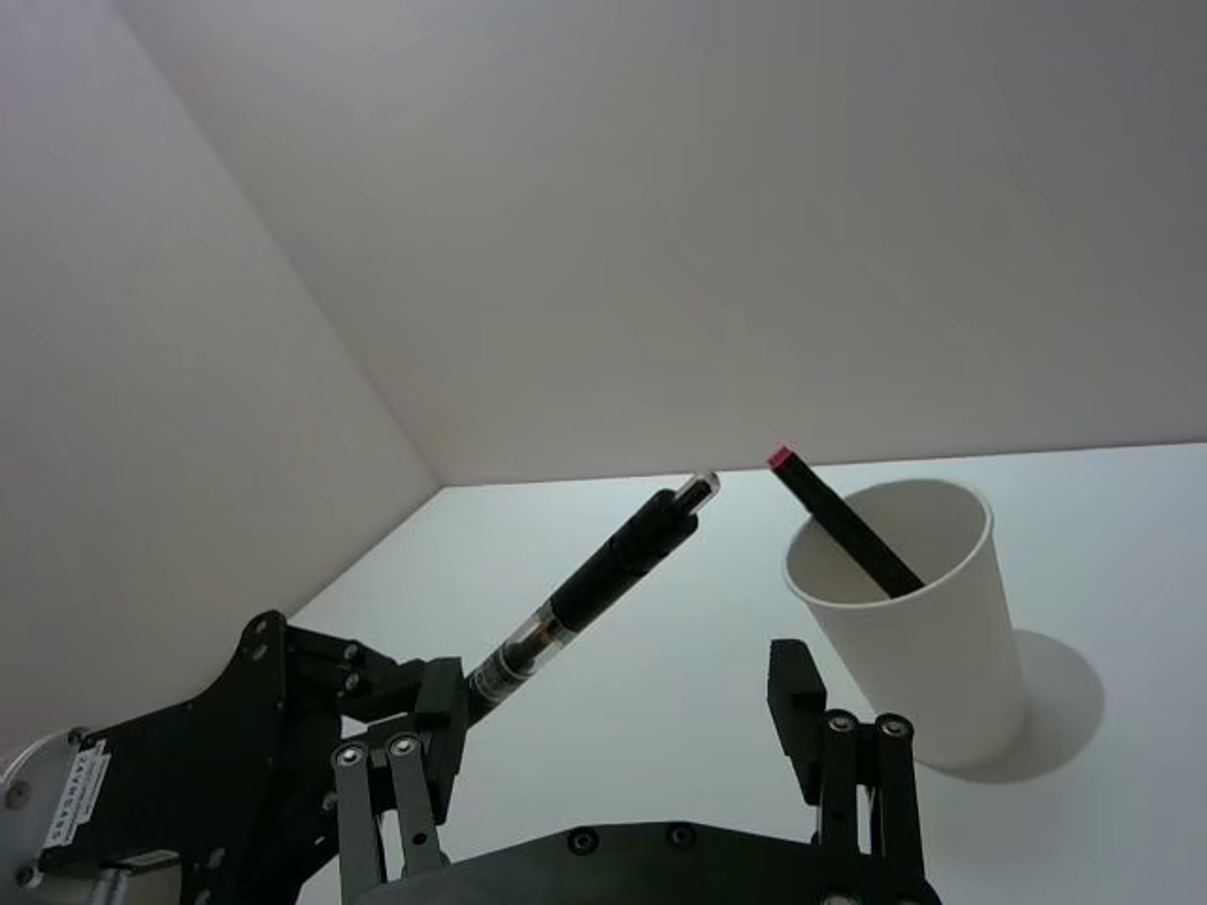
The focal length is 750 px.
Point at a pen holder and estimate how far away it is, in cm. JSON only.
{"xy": [932, 658], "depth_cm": 29.9}
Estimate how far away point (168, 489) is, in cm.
80.4
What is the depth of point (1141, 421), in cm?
44.1
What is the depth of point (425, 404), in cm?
94.4
